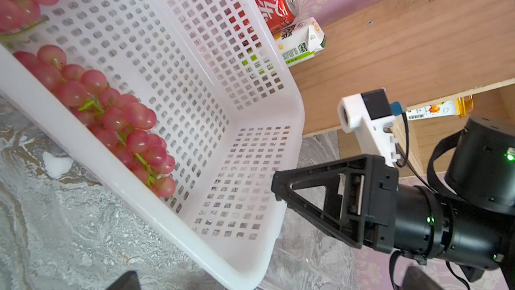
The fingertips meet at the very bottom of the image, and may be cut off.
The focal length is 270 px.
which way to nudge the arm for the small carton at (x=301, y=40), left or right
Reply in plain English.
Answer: With the gripper as reference, the small carton at (x=301, y=40) sits to the right.
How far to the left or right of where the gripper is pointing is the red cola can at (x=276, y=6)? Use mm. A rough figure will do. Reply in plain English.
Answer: To be in line with the red cola can at (x=276, y=6), the fingertips should slide 6 millimeters right.
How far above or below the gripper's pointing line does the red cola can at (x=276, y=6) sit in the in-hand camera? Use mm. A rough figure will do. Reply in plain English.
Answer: To line the gripper up with the red cola can at (x=276, y=6) in its own frame, it must move 62 millimeters up.
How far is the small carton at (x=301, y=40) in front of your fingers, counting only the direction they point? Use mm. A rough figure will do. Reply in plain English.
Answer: Moving straight along its axis, the tool tip reaches the level of the small carton at (x=301, y=40) after 375 millimeters.
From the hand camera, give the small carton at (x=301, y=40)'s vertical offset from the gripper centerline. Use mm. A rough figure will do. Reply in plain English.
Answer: To bring the jaws onto the small carton at (x=301, y=40) vertically in the wrist view, the gripper should travel 16 millimeters up.
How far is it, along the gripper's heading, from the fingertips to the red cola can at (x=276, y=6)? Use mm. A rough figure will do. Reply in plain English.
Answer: The axial distance from the jaws to the red cola can at (x=276, y=6) is 381 millimeters.
